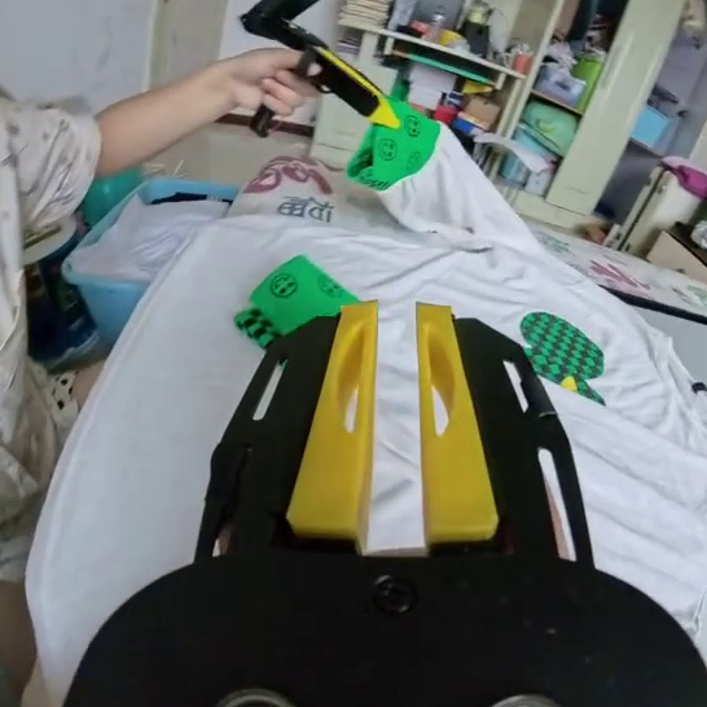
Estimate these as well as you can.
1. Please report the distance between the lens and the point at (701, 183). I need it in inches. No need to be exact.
94
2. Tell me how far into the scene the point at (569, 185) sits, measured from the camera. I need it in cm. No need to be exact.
383
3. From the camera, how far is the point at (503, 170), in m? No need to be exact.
3.93
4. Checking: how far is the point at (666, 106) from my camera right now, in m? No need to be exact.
2.94
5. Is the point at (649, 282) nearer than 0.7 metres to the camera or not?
No
